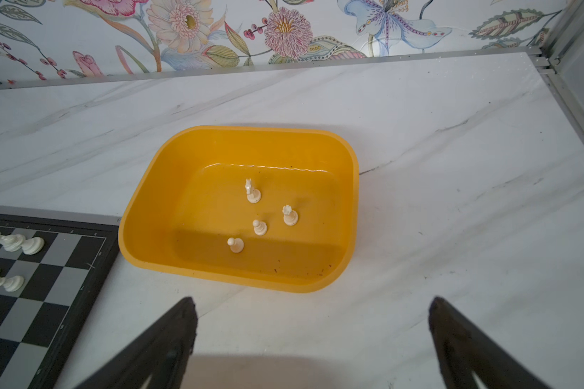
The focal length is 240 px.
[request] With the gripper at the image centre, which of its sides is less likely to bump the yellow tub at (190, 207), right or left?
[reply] right
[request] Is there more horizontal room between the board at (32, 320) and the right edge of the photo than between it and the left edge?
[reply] yes
